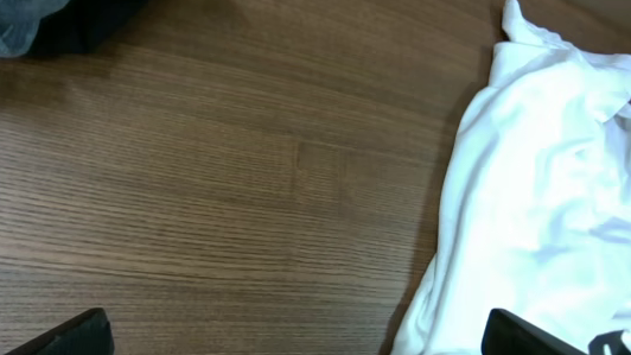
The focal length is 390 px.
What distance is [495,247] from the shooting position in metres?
0.301

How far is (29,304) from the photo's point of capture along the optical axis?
0.170 m

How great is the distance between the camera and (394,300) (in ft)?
0.844

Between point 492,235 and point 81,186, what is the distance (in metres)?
0.285

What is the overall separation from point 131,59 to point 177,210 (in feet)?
0.317

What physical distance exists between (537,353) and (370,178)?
20.9 cm

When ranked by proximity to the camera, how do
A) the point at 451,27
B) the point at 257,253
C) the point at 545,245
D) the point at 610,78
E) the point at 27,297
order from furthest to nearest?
1. the point at 610,78
2. the point at 451,27
3. the point at 545,245
4. the point at 257,253
5. the point at 27,297

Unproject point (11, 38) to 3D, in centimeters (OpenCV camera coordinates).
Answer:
(-13.6, -6.2, 16.7)

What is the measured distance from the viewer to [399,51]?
33.6 centimetres

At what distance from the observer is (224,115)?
24.5 centimetres

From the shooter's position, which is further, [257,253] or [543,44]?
[543,44]

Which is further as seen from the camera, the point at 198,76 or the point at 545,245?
the point at 545,245

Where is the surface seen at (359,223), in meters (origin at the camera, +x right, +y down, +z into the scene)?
(0.030, 0.032, 0.264)

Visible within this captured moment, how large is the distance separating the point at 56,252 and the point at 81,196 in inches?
1.18

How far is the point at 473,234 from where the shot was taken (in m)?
0.294

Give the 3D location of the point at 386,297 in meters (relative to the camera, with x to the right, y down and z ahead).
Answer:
(0.047, 0.080, 0.255)

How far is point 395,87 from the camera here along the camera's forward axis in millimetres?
321

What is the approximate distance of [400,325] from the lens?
0.253 meters

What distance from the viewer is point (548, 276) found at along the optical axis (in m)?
0.317

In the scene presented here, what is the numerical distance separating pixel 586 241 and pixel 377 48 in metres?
0.251

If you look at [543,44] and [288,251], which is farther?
[543,44]

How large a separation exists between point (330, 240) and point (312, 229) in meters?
0.014

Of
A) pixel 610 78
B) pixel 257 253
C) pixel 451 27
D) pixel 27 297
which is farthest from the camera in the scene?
pixel 610 78
